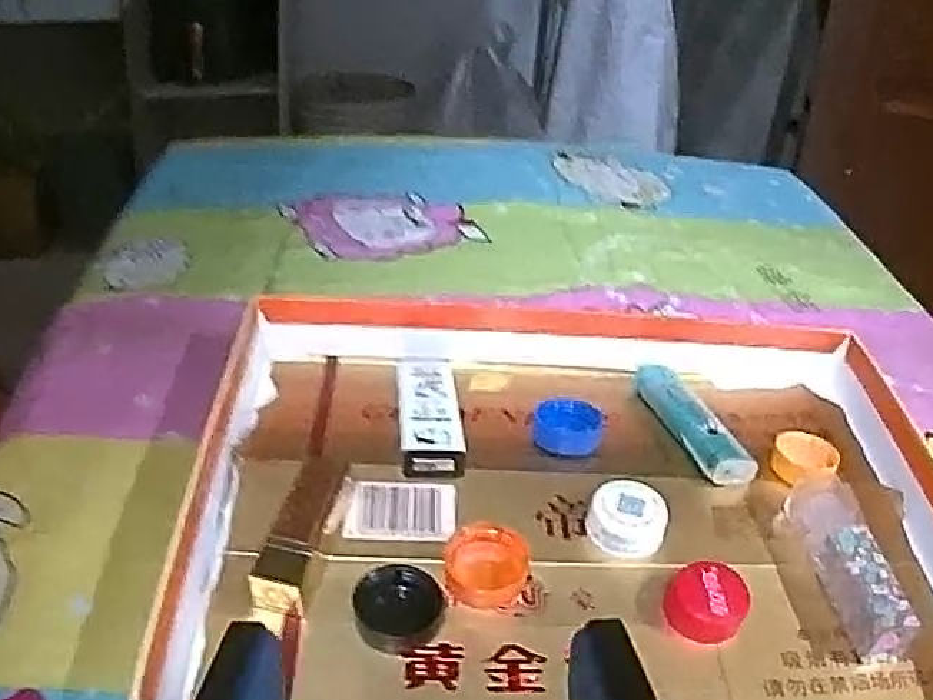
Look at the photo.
Please give distance of the black cap at pixel column 397, row 601 from the teal tube at pixel column 694, row 423. (Unit: millimetres)

161 millimetres

For my depth test, please say which of the white box at pixel column 430, row 408 and the glitter tube at pixel column 844, row 563 is the farther object.

The white box

How far from the camera would you say the red cap at pixel column 704, row 601 is? (Unit: millimetres)

293 millimetres

Can you see whether the white cap at pixel column 626, row 516 or the blue cap at pixel column 568, row 427 is farther from the camera?

The blue cap

From this photo, how wide is the black cap at pixel column 397, row 601? (Unit: millimetres)

30 millimetres

What distance separates the orange-rimmed shallow box at pixel column 215, row 506 from the camera? (Unit: millimetres)

323 millimetres

